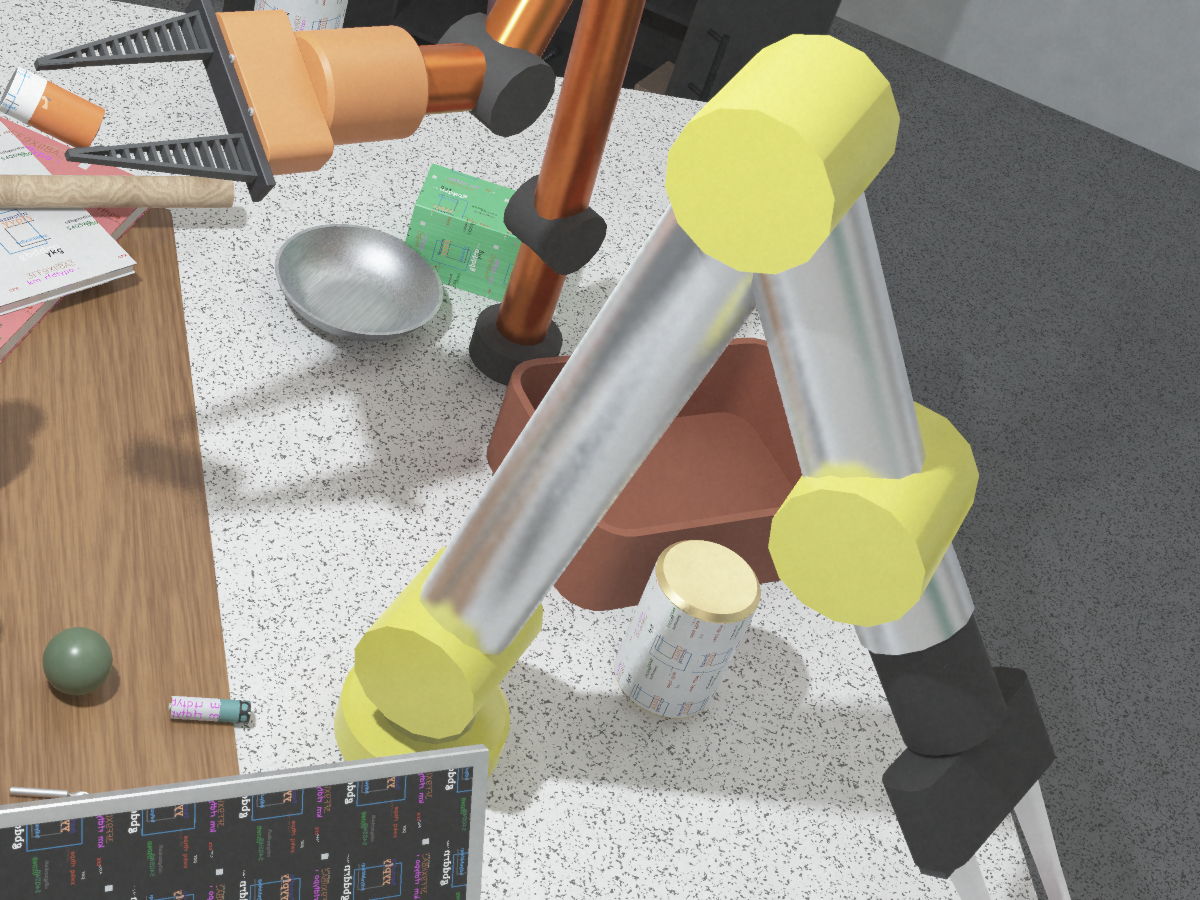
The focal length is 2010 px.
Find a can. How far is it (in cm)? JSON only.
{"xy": [686, 628], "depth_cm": 132.8}
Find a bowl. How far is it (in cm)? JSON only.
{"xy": [358, 282], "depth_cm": 163.3}
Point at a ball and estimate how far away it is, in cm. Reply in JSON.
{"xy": [77, 661], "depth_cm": 123.9}
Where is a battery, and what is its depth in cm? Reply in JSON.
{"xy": [51, 109], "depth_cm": 106.6}
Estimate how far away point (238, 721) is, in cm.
128.0
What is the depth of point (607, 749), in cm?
135.7
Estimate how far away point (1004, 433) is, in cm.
318.9
